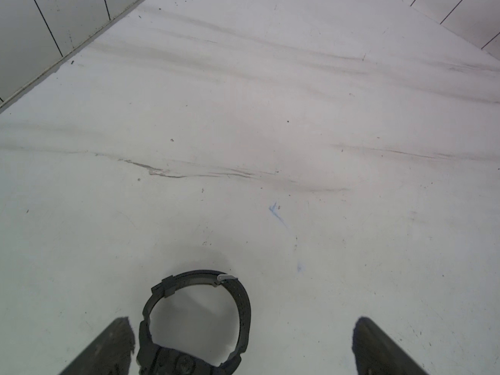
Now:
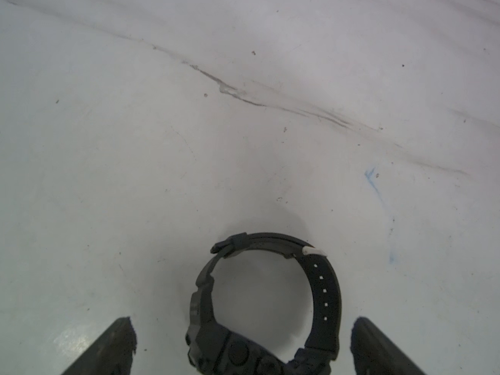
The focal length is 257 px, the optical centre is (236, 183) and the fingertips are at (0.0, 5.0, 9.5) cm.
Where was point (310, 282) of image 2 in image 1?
[235, 301]
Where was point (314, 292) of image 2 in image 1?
[239, 308]
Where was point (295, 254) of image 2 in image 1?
[217, 282]
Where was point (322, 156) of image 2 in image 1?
[234, 203]
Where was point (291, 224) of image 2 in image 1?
[216, 260]
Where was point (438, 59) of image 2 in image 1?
[315, 110]
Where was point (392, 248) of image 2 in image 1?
[298, 260]
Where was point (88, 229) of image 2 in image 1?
[60, 300]
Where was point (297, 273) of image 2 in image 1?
[226, 296]
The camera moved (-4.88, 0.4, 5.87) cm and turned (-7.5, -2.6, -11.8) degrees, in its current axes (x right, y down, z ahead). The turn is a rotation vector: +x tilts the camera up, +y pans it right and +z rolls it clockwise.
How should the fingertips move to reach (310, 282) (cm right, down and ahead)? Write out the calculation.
In image 1: (235, 301)
Lens distortion: small
Without the rotation = (235, 301) rotated by (7.5, 2.6, 11.8) degrees = (227, 261)
Shift in x = 227 − 310 = -83 px
Pixels from centre = 227 − 236 = -9 px
Depth = (focal length × move right − pixels from centre × move ahead) ÷ shift = (257 × (-4.88) − (-9) × 5.87) ÷ (-83) = (-1254.16 − (-52.83)) ÷ (-83) = -1201.33 ÷ (-83) = 14.5 cm
Right of the camera ≈ 4.2 cm
Down from the camera ≈ 5.2 cm
Offset = (right, down, depth) − fingertips = (4.2, 5.2, 14.5) − (0.0, 5.0, 9.5) = (4.2, 0.2, 5.0) cm
Would the fingertips close on that exact spot? no
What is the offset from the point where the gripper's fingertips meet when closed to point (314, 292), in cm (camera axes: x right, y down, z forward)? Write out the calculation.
In image 1: (239, 308)
Lens distortion: small
Without the rotation = (239, 308) rotated by (7.5, 2.6, 11.8) degrees = (229, 268)
Shift in x = 229 − 314 = -85 px
Pixels from centre = 229 − 236 = -7 px
Depth = (focal length × move right − pixels from centre × move ahead) ÷ shift = (257 × (-4.88) − (-7) × 5.87) ÷ (-85) = (-1254.16 − (-41.09)) ÷ (-85) = -1213.07 ÷ (-85) = 14.3 cm
Right of the camera ≈ 4.3 cm
Down from the camera ≈ 5.6 cm
Offset = (right, down, depth) − fingertips = (4.3, 5.6, 14.3) − (0.0, 5.0, 9.5) = (4.3, 0.6, 4.8) cm
Would the fingertips close on that exact spot? no
